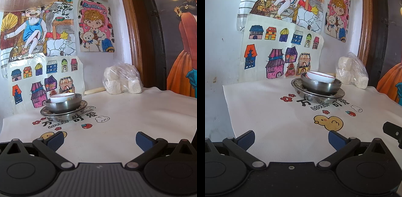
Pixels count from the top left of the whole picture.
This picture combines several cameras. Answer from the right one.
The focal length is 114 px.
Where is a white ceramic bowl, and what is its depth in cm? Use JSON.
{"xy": [320, 76], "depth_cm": 28.3}
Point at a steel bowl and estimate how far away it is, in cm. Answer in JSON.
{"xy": [320, 87], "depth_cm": 28.0}
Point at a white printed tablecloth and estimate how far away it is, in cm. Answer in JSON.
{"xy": [275, 123], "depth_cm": 20.3}
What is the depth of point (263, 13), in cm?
26.3
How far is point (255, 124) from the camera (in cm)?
19.3
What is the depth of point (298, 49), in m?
0.41
